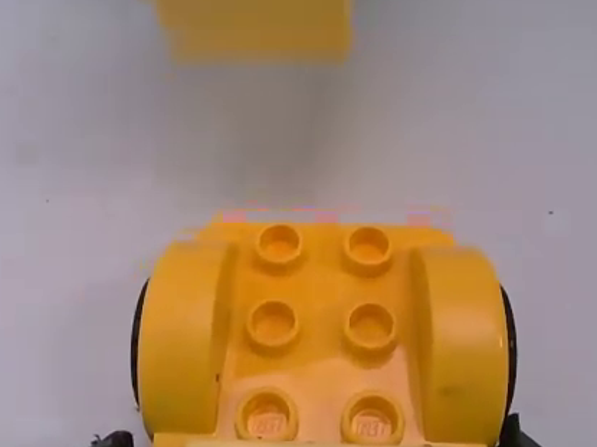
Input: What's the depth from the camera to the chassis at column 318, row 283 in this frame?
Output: roughly 99 mm
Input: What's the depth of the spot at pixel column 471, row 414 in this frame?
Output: roughly 82 mm
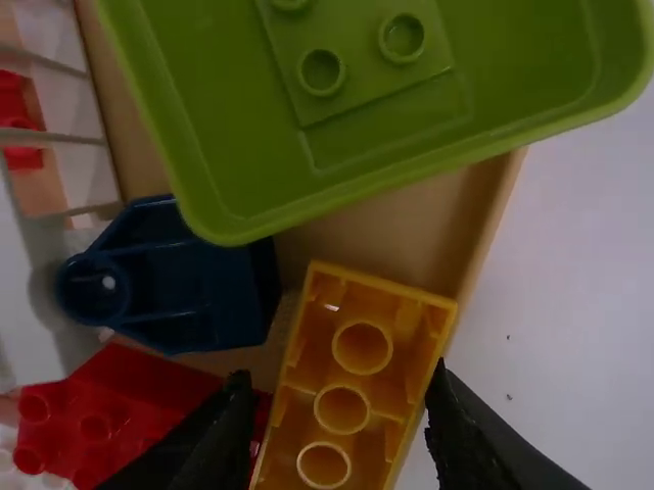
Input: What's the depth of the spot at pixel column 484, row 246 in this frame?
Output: roughly 95 mm
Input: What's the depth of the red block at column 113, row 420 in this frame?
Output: roughly 99 mm
